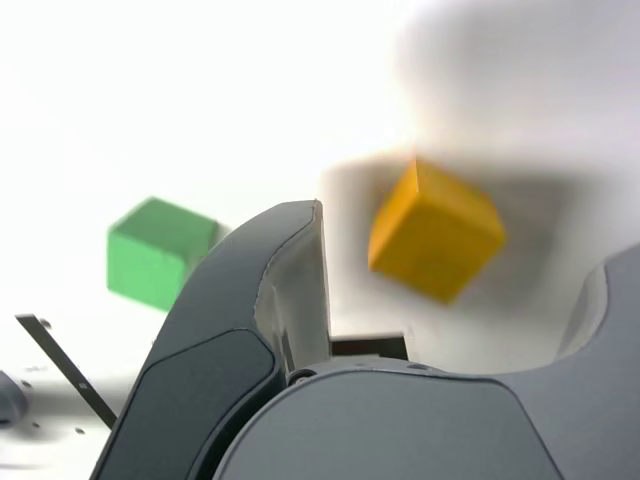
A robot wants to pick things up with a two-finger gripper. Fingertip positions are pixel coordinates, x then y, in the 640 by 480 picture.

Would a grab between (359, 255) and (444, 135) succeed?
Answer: Yes

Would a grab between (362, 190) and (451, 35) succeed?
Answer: No

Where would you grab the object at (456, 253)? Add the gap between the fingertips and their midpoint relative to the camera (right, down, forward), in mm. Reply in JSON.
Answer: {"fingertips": [[373, 176], [517, 201]], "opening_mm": 64, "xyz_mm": [57, -23, 173]}

